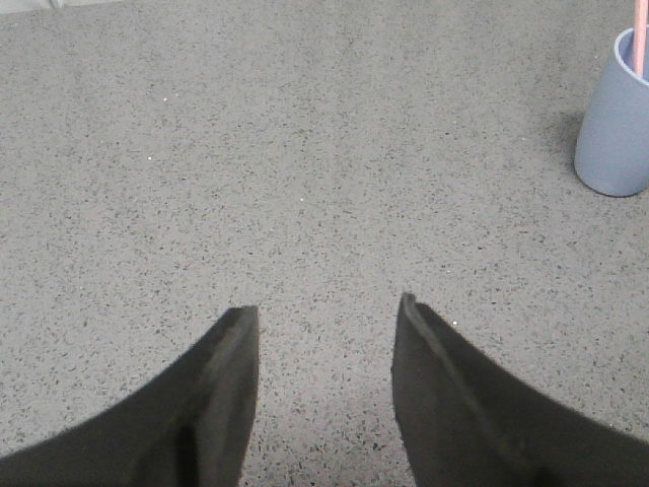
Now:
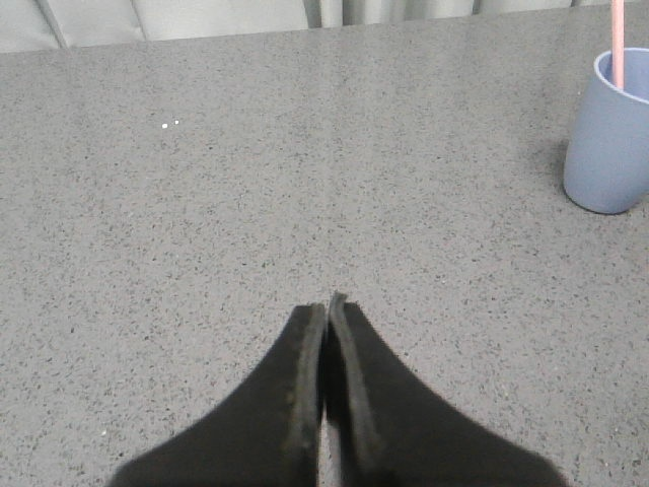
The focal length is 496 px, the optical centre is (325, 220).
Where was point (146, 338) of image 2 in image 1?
[157, 332]
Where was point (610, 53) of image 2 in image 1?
[632, 31]
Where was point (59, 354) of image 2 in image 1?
[74, 349]
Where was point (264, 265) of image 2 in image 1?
[270, 254]
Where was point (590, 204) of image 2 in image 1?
[600, 186]
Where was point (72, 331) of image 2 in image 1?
[85, 324]
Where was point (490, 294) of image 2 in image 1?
[494, 285]
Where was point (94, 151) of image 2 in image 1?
[95, 129]
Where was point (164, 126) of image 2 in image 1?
[165, 99]
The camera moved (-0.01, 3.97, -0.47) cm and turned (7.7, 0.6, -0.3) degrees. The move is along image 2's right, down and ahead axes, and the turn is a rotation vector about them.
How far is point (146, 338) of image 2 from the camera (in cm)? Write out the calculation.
Same point in image 1: (157, 332)
Lens distortion: small
Corrected for the turn = (157, 332) rotated by (-7.7, -0.6, 0.3) degrees = (143, 404)
Shift in y = 404 - 338 = 66 px
Pixels from centre = 404 - 220 = 184 px
Depth = (focal length · move down - pixels from centre · move ahead) / shift = (496 · 3.97 - 184 · (-0.47)) / 66 = (1969.12 - (-86.48)) / 66 = 2055.6 / 66 = 31.1 cm
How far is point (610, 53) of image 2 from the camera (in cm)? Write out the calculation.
Same point in image 1: (632, 31)
Lens distortion: small
Corrected for the turn = (632, 31) rotated by (-7.7, -0.6, 0.3) degrees = (614, 106)
Shift in y = 106 - 53 = 53 px
Pixels from centre = 106 - 220 = -114 px
Depth = (focal length · move down - pixels from centre · move ahead) / shift = (496 · 3.97 - (-114) · (-0.47)) / 53 = (1969.12 - 53.58) / 53 = 1915.54 / 53 = 36.1 cm
